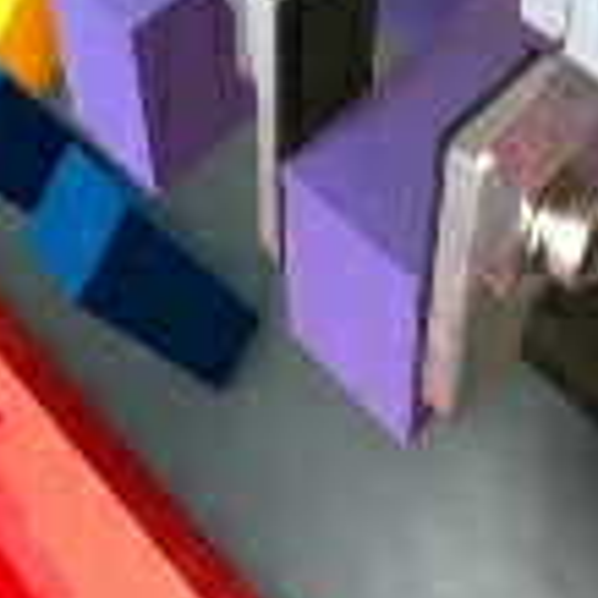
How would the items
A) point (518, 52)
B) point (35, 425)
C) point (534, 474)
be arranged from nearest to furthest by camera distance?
point (518, 52) → point (534, 474) → point (35, 425)

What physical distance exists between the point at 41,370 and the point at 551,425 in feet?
0.699

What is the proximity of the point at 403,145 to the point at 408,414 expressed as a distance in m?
0.035

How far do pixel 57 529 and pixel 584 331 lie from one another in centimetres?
20.1

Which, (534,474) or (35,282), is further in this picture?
(35,282)

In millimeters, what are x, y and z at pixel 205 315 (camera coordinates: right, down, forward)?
(-36, 5, 335)

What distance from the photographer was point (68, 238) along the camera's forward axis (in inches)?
11.21

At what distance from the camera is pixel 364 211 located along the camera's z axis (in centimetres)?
14.6

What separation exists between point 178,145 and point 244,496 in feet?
0.587

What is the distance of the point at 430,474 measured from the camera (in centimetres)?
32.4

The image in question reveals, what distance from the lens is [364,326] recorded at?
0.150m

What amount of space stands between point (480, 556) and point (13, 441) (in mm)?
188

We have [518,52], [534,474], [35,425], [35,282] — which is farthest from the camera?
[35,282]

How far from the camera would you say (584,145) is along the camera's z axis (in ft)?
0.395

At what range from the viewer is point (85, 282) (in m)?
0.278

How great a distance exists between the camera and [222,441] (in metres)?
0.361

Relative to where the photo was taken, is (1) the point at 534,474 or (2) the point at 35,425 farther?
(2) the point at 35,425

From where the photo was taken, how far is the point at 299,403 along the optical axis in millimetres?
351

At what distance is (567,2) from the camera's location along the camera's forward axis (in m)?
0.109

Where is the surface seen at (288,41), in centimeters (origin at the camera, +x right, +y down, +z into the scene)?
(-0.2, -3.1, 14.4)

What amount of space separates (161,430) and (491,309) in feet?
0.854

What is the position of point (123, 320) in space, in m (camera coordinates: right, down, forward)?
(-0.060, 0.006, 0.299)
